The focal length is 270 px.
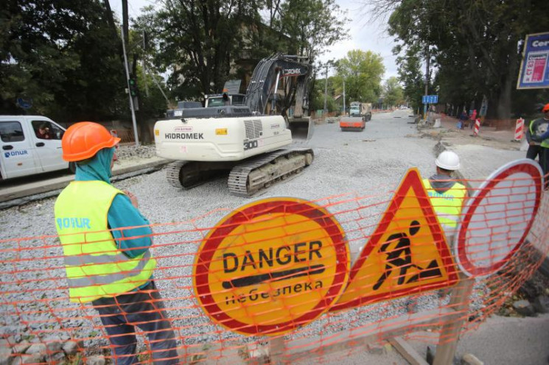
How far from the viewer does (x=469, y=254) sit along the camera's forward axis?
4.59ft

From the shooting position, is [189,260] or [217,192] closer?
[189,260]

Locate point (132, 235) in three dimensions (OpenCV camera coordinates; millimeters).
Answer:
(-853, 316, 1614)

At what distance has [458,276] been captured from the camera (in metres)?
1.49

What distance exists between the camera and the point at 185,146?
571 centimetres

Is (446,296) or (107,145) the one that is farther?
(446,296)

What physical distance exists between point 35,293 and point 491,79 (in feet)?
78.7

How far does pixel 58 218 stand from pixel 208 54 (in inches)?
681

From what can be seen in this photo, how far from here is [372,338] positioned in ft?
4.95

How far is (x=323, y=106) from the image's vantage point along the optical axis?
39938 mm

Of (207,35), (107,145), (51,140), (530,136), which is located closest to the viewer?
(107,145)

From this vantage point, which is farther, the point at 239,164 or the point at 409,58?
the point at 409,58

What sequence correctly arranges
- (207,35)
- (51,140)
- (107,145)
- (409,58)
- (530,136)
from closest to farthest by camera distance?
(107,145), (530,136), (51,140), (207,35), (409,58)

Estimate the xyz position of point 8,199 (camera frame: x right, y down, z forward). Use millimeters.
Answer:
(-6024, 392, 6098)

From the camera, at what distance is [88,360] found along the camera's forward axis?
2.09 metres

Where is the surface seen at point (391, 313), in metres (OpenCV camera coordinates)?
(1.16, 1.30, 2.67)

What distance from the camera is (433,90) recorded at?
3375cm

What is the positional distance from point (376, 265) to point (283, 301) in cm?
50

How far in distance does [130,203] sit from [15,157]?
7.86 meters

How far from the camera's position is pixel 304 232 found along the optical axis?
1209mm

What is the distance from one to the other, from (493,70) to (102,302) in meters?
22.5

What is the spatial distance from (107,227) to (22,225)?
5275 mm

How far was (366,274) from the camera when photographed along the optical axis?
1.35m
